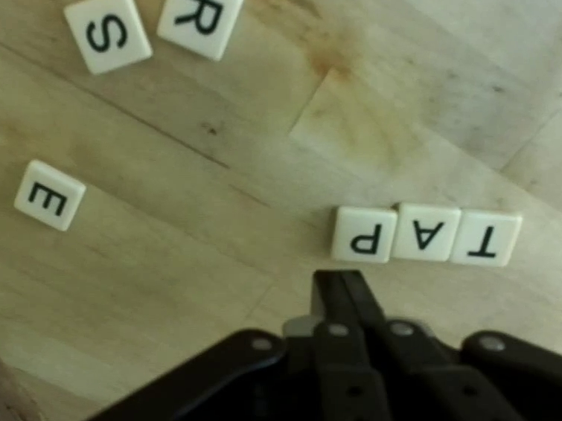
To grasp the letter block located at (x=51, y=192), what opening width is needed? (Unit: inches) Use a full sentence.

The width of the letter block located at (x=51, y=192) is 0.8 inches.

